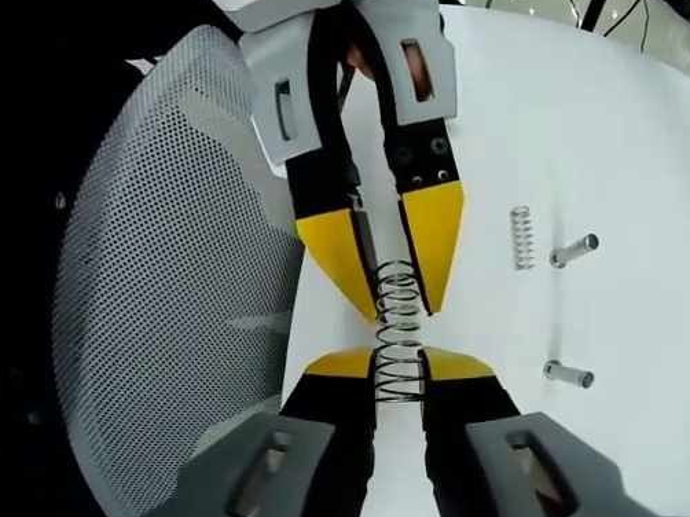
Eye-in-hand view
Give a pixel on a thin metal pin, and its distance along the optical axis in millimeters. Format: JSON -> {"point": [577, 249], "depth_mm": 161}
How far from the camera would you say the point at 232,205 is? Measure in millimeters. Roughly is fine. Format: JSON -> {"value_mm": 218}
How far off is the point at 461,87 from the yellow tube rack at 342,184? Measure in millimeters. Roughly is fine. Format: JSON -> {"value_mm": null}
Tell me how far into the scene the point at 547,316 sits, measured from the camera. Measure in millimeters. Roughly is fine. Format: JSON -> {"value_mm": 189}
